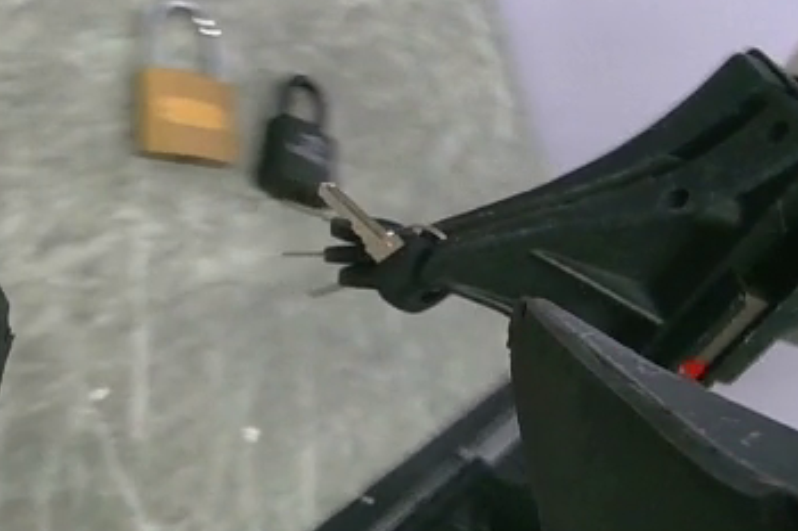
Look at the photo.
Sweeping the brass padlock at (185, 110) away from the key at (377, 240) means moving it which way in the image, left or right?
left
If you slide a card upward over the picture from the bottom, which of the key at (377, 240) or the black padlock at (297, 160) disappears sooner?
the key
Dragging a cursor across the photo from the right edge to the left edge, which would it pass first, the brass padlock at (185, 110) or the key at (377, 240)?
the key
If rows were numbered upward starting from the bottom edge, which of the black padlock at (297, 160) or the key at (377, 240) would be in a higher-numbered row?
the black padlock
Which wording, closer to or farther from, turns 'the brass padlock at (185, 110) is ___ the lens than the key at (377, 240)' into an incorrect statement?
closer to
